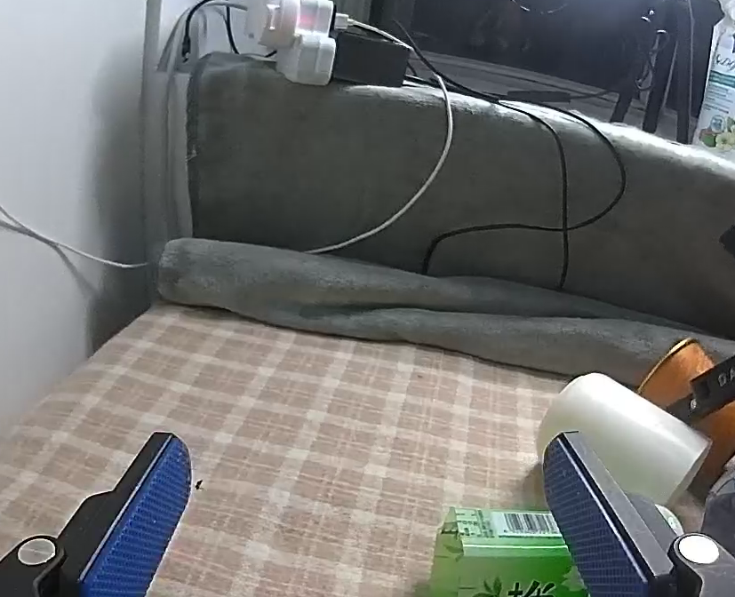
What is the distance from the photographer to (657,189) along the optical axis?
406mm

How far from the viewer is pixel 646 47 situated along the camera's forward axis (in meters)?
0.43

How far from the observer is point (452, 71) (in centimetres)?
113.0

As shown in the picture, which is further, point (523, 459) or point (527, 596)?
point (523, 459)

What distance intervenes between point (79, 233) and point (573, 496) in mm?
429

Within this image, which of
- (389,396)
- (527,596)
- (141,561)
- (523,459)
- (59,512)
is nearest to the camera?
(141,561)

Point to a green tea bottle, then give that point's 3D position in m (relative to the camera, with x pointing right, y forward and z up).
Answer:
(512, 574), at (0.060, 0.202, -0.115)

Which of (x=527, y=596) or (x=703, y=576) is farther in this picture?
(x=527, y=596)

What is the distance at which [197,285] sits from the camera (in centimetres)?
44.1

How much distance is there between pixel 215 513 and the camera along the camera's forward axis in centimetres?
27.2

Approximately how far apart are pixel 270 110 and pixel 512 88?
2.764ft

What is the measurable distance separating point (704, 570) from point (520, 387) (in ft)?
1.17

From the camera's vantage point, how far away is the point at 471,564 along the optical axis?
0.666 feet

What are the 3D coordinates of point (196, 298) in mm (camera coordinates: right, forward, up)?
(-143, 446, 0)

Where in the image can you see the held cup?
[681, 370]

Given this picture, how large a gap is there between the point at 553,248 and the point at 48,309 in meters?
0.42

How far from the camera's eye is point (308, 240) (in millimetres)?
484

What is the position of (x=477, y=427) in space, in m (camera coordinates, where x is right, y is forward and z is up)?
(0.076, 0.367, -0.090)

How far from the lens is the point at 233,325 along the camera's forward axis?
44.2cm
